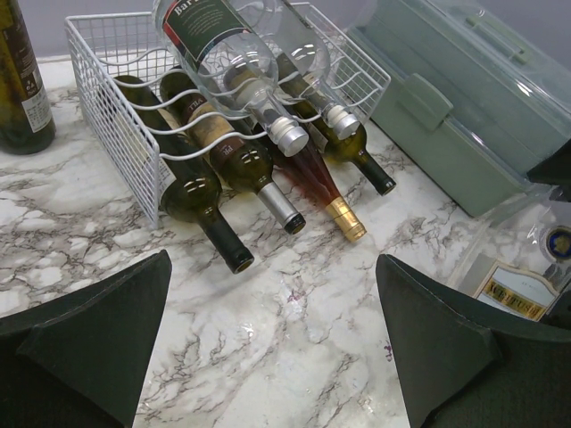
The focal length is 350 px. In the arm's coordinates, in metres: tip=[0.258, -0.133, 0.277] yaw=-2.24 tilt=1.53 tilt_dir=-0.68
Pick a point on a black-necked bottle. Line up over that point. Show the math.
Black-necked bottle: pixel (191, 196)
Spot straight below the gripper: (208, 389)
Offset right in the image ≈ -0.051 m
Offset up in the image ≈ 0.180 m
Image right, in the arm's axes = (cos(yaw), sin(yaw)) = (cos(-2.24), sin(-2.24)) = (-0.620, -0.784)
Image up, in the arm's axes = (-sin(yaw), cos(yaw)) = (0.784, -0.620)
Move = offset right × image right + offset up × image up = -0.051 × (-0.620, -0.784) + 0.180 × (0.784, -0.620) = (0.173, -0.072) m
New position = tip + move = (0.258, -0.133) + (0.173, -0.072) = (0.431, -0.205) m
Distance to move = √(0.173² + (-0.072)²) = 0.187 m
Lined up already (within 0.02 m)? 0.187 ≥ 0.02, so no
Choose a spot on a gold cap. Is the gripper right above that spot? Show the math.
Gold cap: pixel (343, 216)
Spot straight below the gripper: (208, 389)
Offset right in the image ≈ 0.154 m
Offset up in the image ≈ 0.223 m
Image right, in the arm's axes = (cos(yaw), sin(yaw)) = (cos(-2.24), sin(-2.24)) = (-0.620, -0.784)
Image up, in the arm's axes = (-sin(yaw), cos(yaw)) = (0.784, -0.620)
Move = offset right × image right + offset up × image up = 0.154 × (-0.620, -0.784) + 0.223 × (0.784, -0.620) = (0.079, -0.259) m
New position = tip + move = (0.258, -0.133) + (0.079, -0.259) = (0.337, -0.392) m
Distance to move = √(0.079² + (-0.259)²) = 0.271 m
Lined up (within 0.02 m)? 0.271 ≥ 0.02, so no
